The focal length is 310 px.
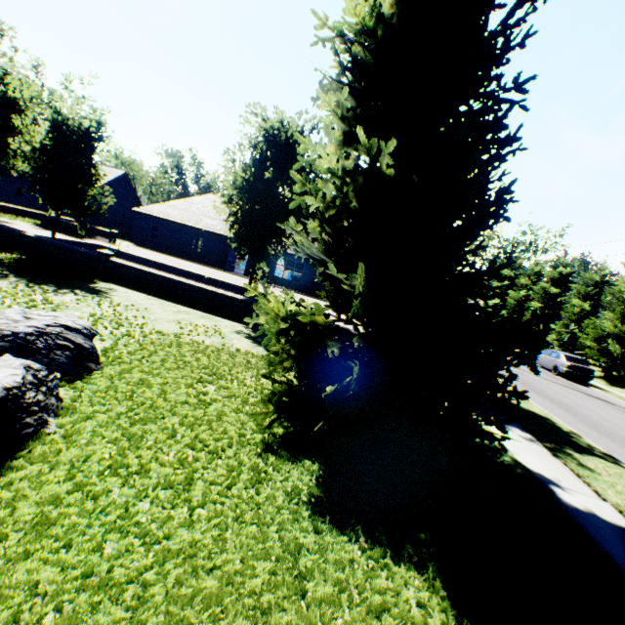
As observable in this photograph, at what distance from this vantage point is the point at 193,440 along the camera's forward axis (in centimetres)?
386

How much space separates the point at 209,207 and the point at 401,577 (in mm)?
37039

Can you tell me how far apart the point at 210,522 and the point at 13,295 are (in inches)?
306

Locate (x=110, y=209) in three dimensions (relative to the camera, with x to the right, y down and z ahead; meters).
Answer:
(-24.66, -12.60, 38.22)

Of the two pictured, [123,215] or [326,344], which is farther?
[123,215]

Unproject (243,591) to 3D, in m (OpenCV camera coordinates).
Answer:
(-0.51, 2.06, 2.31)

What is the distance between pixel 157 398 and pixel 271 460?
195 centimetres

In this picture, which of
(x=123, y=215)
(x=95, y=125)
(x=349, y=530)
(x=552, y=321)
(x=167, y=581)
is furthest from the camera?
(x=123, y=215)

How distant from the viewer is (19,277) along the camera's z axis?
8859 millimetres

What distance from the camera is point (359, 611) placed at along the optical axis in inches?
94.1

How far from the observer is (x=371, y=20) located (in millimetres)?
4965

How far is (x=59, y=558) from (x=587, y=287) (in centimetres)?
3899

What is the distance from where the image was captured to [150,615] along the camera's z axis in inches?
78.9

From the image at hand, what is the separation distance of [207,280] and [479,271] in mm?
20081

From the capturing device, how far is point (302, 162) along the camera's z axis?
5688 millimetres

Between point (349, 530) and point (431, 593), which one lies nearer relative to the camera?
point (431, 593)

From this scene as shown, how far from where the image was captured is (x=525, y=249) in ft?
190

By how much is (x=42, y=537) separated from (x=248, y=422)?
2514mm

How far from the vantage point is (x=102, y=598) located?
203 cm

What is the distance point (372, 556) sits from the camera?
2926 mm

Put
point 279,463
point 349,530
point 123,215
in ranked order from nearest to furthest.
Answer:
1. point 349,530
2. point 279,463
3. point 123,215

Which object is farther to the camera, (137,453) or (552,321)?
(552,321)

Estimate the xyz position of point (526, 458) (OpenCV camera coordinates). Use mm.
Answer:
(4108, 2798, 5988)
